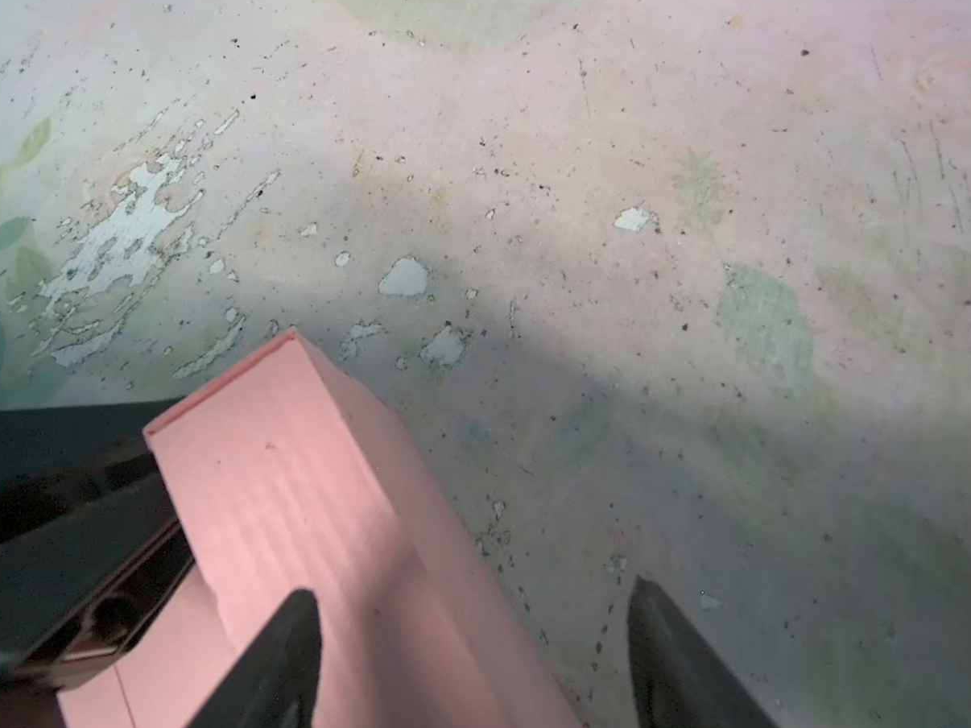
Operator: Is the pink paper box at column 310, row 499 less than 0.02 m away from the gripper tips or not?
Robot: no
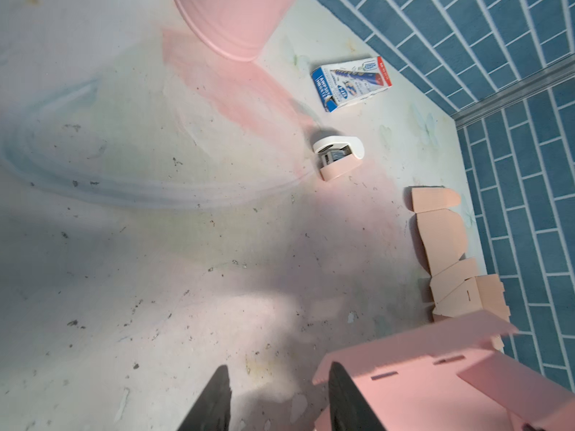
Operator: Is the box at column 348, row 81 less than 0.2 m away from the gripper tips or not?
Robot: no
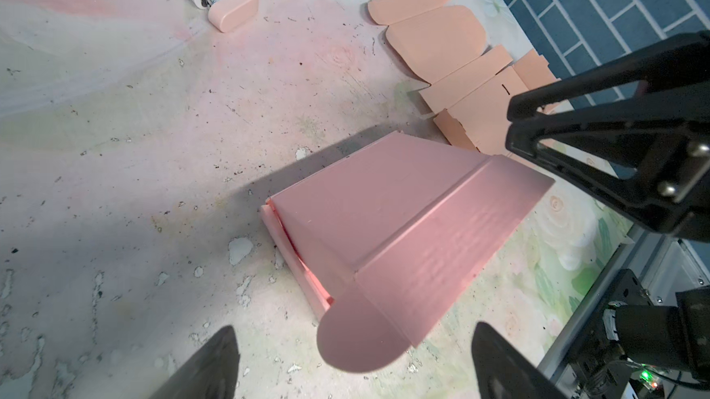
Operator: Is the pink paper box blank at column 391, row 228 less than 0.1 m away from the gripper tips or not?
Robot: yes
